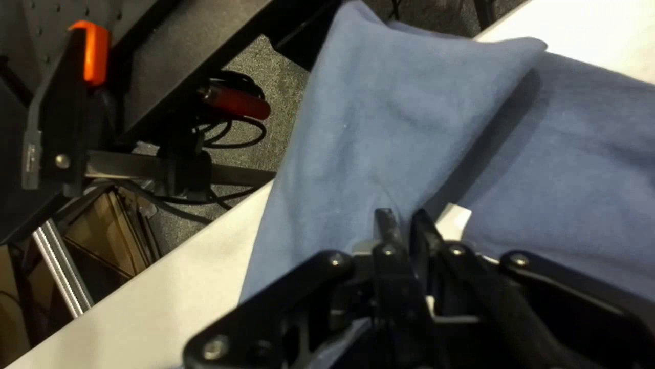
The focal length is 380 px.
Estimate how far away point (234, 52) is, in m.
0.22
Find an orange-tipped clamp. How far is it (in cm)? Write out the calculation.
Location: (96, 50)
Edge pixels: (85, 21), (104, 81)
Span in pixels = √((104 - 85)² + (81 - 21)²) = 63 px
Actual span ≈ 3.7 cm
Depth = focal length × actual span / span in pixels = 380 × 3.7 / 63 = 22.3 cm
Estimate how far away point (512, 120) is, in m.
0.19
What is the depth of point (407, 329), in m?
0.08
